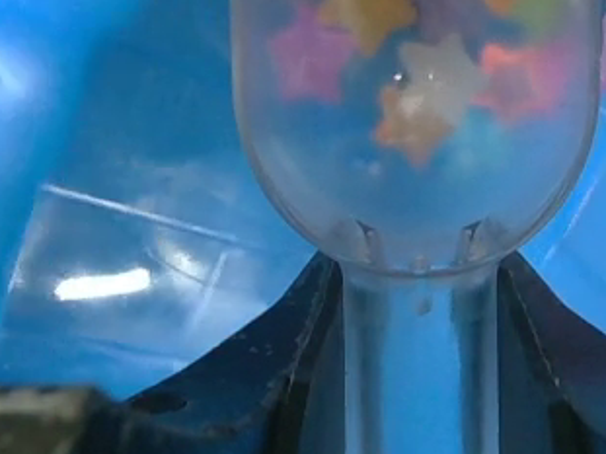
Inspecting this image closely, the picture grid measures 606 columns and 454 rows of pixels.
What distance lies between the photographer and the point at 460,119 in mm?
123

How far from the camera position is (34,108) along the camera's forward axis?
0.196 meters

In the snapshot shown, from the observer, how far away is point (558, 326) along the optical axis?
0.097m

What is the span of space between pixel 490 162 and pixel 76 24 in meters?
0.112

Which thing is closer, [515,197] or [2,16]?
[515,197]

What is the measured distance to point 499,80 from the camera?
0.401 ft

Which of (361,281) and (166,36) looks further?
(166,36)

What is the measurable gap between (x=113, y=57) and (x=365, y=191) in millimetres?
95

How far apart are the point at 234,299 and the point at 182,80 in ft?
0.216

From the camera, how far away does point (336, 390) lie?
0.376 ft

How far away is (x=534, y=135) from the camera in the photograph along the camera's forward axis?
0.126 m

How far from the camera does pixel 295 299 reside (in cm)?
11.6

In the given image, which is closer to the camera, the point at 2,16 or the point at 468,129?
the point at 468,129

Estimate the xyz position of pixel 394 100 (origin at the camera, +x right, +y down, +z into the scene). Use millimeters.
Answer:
(15, -21, 122)

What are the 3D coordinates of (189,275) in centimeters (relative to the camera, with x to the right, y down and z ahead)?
(-3.1, 1.3, 22.3)

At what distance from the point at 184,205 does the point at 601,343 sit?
0.142m

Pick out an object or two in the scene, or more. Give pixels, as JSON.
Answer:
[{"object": "clear scoop", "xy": [416, 242]}]

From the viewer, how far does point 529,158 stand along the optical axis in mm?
126
